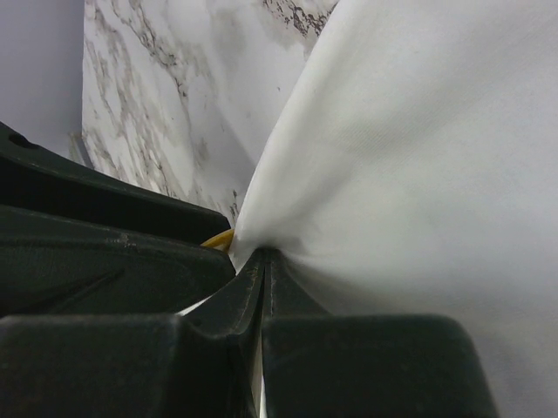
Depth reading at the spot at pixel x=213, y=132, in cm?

Approximately 17 centimeters.

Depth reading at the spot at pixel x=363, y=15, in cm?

Approximately 9 centimeters.

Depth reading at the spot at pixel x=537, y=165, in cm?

Approximately 7 centimeters.

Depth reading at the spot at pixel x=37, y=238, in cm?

Approximately 9 centimeters.

